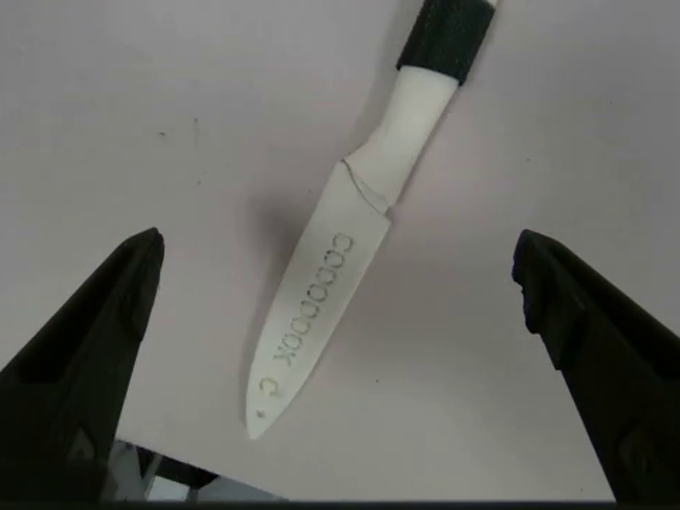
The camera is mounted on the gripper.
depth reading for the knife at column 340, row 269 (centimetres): 15.4
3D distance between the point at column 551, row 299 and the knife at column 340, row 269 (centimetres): 6.7
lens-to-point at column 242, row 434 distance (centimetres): 18.3
